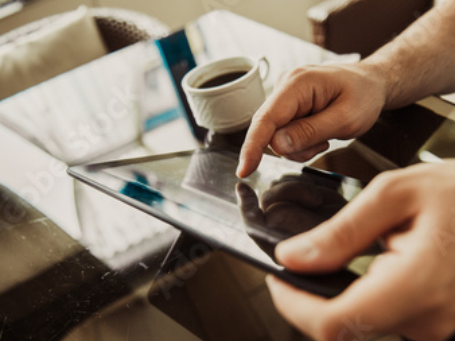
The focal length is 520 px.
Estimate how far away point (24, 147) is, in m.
0.580
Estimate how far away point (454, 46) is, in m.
0.561
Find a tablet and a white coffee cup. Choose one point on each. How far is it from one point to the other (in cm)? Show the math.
Tablet: pixel (232, 202), depth ≈ 38.1 cm
White coffee cup: pixel (226, 92), depth ≈ 46.9 cm
Difference in the image plane ≈ 10.3 cm
Depth difference = 46.9 - 38.1 = 8.8 cm
Straight-line distance = √(difference in the image plane² + depth difference²) = √(10.3² + 8.8²) = 13.5 cm
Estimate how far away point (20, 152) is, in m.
0.574
